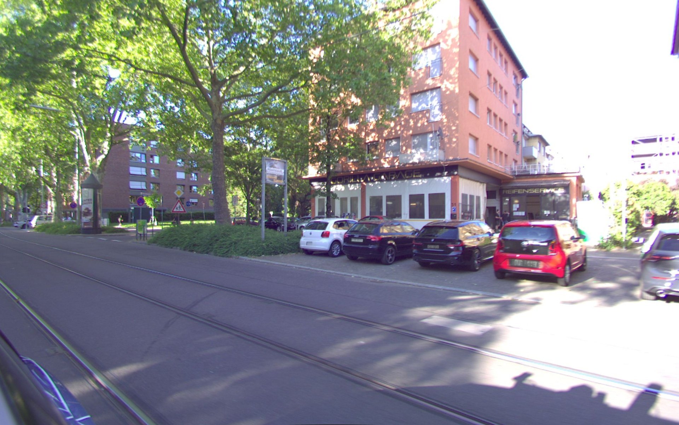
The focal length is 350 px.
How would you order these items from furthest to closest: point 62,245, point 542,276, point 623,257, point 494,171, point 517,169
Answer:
point 517,169 → point 494,171 → point 62,245 → point 623,257 → point 542,276

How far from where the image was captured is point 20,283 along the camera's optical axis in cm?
779

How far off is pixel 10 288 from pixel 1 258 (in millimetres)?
7076

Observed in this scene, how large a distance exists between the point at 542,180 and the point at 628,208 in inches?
618

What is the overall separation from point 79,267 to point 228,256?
16.5 ft

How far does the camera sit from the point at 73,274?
29.7 feet

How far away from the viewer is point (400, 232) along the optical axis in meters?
12.3

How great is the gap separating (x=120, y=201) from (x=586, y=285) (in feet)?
271

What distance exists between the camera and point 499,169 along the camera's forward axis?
29.9 m

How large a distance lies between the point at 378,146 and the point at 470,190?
7288 mm

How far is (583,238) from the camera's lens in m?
9.62

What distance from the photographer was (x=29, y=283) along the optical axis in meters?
7.74

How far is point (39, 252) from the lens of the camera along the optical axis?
48.2ft

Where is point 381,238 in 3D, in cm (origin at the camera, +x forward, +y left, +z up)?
(1134, -151, -84)

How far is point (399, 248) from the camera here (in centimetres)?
1098

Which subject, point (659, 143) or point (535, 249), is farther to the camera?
point (659, 143)

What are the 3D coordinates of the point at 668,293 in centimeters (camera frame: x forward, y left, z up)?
(617, -585, -140)

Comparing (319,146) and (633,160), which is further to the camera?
(633,160)

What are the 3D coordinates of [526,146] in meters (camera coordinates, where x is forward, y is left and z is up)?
(45.49, -24.71, 8.08)

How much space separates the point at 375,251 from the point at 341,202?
17428 millimetres

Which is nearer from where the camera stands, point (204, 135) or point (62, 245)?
point (62, 245)

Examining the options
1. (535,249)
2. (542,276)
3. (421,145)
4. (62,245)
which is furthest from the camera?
(421,145)

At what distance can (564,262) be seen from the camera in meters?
7.90
